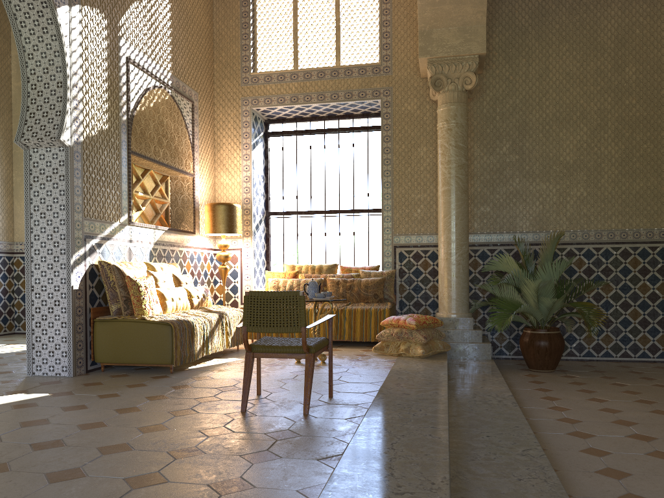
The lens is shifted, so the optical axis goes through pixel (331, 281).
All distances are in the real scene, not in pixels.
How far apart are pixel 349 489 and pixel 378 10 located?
1109 centimetres

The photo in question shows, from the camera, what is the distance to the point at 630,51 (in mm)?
10942

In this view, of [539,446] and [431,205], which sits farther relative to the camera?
[431,205]

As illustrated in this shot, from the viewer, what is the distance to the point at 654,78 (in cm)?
1087

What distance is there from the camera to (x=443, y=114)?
10.8 metres

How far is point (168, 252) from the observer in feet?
34.5

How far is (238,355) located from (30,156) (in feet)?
14.3

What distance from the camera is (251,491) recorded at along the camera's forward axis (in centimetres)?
361

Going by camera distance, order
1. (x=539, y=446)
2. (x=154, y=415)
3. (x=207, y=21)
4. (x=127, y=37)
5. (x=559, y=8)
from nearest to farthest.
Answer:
(x=539, y=446), (x=154, y=415), (x=127, y=37), (x=559, y=8), (x=207, y=21)

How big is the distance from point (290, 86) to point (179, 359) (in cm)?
688

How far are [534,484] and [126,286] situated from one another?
616 centimetres

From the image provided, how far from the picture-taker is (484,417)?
6.15m

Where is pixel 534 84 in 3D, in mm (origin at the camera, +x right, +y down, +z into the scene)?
(3984, -3862, 11288)

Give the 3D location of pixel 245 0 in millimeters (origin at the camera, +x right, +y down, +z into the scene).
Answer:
(-1872, -6056, 12413)

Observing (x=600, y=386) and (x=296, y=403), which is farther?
(x=600, y=386)

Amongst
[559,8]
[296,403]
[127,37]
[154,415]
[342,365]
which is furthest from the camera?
[559,8]

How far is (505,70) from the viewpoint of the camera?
11.4 meters

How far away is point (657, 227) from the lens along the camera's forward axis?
10.9m

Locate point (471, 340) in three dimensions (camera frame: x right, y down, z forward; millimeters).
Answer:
(2539, 1077, 10479)

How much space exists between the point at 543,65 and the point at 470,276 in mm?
4354

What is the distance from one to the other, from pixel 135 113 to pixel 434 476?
7.86 meters

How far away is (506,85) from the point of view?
11379mm

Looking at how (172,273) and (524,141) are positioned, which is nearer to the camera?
(172,273)
